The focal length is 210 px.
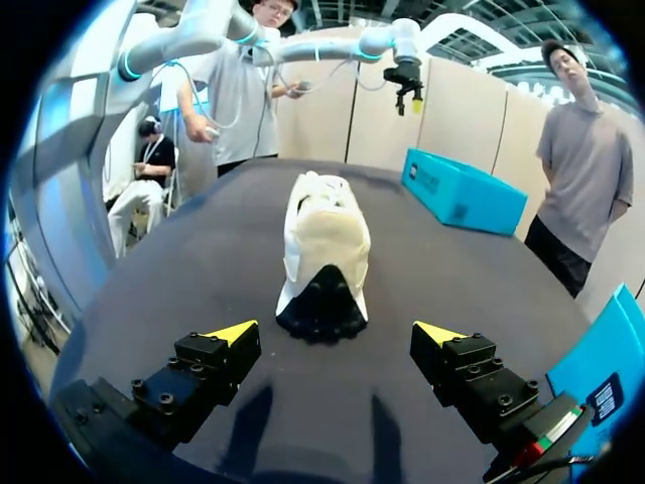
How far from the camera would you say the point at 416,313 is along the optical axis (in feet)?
0.763

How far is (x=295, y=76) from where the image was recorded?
138.3 centimetres

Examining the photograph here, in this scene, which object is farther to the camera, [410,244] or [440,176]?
[440,176]

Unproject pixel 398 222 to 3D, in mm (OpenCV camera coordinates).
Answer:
(134, -56, 444)

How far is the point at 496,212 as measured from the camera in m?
0.454

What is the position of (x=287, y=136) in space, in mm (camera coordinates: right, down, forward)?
(-442, -1012, 1705)

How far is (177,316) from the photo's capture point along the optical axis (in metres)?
0.179

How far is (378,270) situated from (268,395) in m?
0.215

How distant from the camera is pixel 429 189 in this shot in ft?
1.764

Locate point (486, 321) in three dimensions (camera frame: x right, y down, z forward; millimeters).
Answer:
(203, 99, 223)

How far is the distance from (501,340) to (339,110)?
1768 millimetres

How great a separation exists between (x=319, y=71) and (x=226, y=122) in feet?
3.667

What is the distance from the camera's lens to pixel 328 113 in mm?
1488

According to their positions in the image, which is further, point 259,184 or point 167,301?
point 259,184

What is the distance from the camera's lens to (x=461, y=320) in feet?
0.738

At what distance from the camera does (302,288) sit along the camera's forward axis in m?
0.167

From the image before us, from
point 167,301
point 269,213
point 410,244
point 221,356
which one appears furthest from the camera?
point 269,213

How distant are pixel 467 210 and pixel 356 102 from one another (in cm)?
142.7

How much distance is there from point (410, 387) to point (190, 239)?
37.5cm

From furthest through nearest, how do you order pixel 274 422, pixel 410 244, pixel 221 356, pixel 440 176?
pixel 440 176 → pixel 410 244 → pixel 274 422 → pixel 221 356

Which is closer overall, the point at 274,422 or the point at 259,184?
the point at 274,422

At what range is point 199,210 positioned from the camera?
39.5 centimetres

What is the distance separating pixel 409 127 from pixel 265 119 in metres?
1.318
